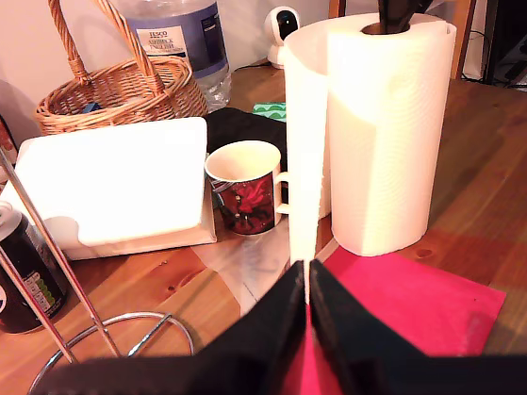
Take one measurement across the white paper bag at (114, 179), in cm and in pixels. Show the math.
Actual size ≈ 15.1 cm
Edges: (108, 126), (123, 254)
Apparent size = √((123 − 108)² + (254 − 126)²) = 129 px
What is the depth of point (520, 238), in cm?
43.0
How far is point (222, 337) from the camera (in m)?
0.088
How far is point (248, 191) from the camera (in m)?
0.436
